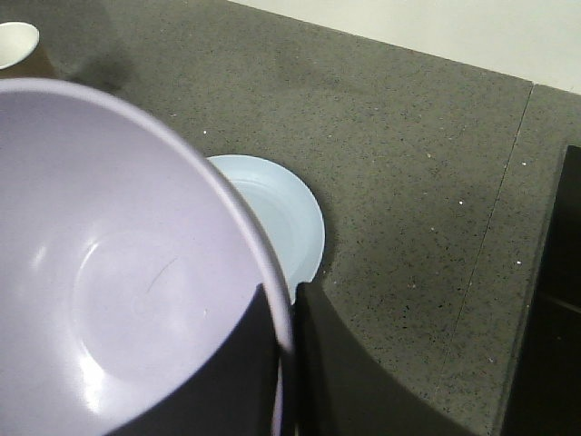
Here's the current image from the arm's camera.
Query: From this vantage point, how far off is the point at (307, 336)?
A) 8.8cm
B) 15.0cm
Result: A
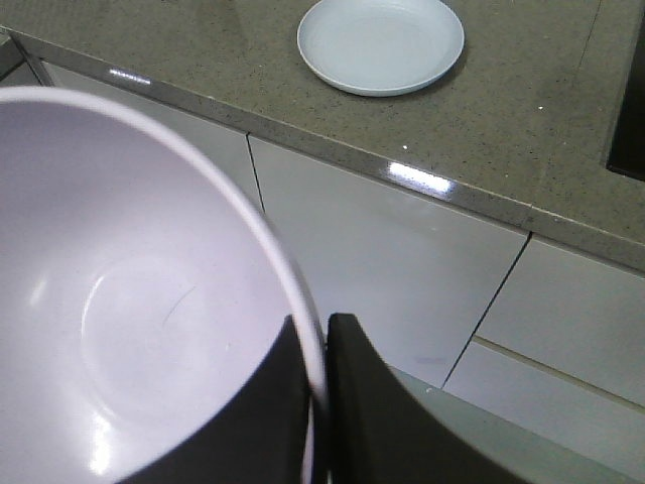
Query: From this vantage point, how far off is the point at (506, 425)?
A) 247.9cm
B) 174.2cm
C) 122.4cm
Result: C
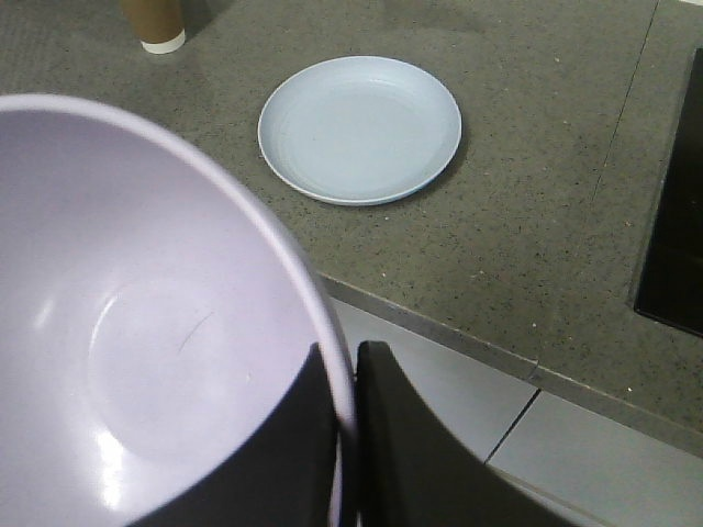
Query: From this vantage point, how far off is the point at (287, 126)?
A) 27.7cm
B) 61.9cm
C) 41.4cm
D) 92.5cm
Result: B
